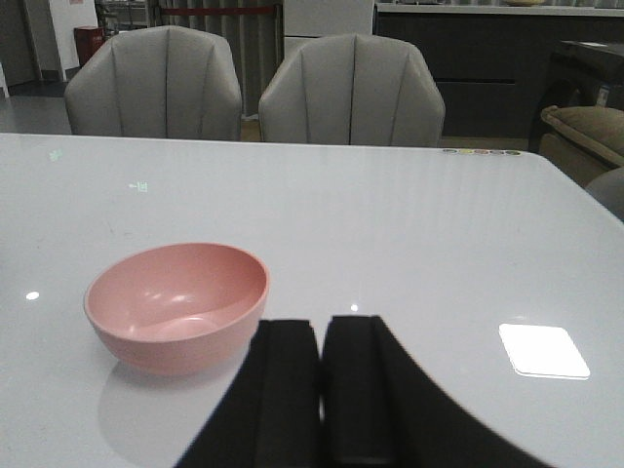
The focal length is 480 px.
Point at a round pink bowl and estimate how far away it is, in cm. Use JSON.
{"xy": [176, 307], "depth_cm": 41.3}
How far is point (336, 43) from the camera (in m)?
1.223
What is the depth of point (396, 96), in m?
1.195
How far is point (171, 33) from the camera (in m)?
1.277
